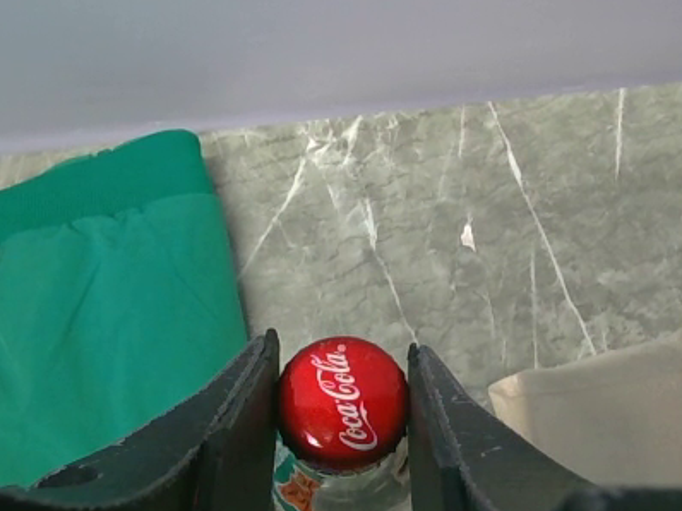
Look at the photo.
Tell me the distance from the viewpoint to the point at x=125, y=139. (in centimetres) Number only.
42.1

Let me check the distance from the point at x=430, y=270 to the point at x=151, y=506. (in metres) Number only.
0.346

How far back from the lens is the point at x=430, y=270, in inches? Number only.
15.7

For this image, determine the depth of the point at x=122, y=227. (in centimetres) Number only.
34.3

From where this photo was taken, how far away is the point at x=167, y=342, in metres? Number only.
0.326

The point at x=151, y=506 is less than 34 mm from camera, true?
no

